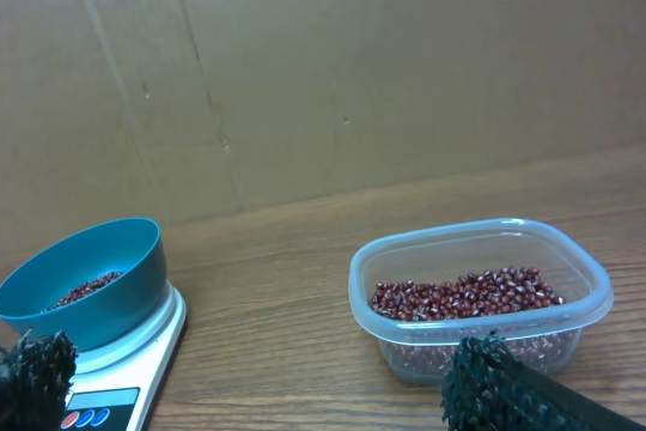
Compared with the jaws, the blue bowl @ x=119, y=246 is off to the left.
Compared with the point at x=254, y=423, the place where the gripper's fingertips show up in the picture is higher.
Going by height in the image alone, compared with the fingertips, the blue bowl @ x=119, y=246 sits higher.
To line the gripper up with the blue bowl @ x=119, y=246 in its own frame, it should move 17.9 centimeters left and 15.8 centimeters down.
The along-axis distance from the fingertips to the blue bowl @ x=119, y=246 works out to 33.5 centimeters.
